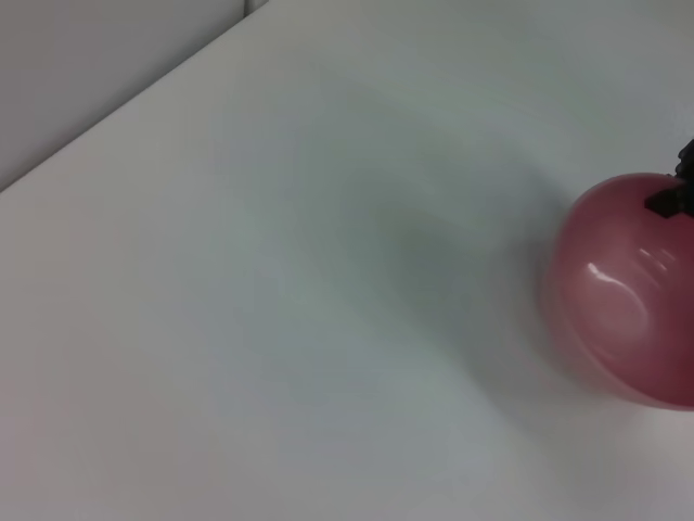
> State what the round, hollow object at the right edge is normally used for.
It looks like a bowl, which is normally used for holding food.
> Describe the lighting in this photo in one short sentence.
The lighting is soft and somewhat dim, with blurry shadows.
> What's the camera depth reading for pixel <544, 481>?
approx. 16.2 in
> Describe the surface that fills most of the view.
A plain, smooth white surface
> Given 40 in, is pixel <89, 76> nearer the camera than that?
yes
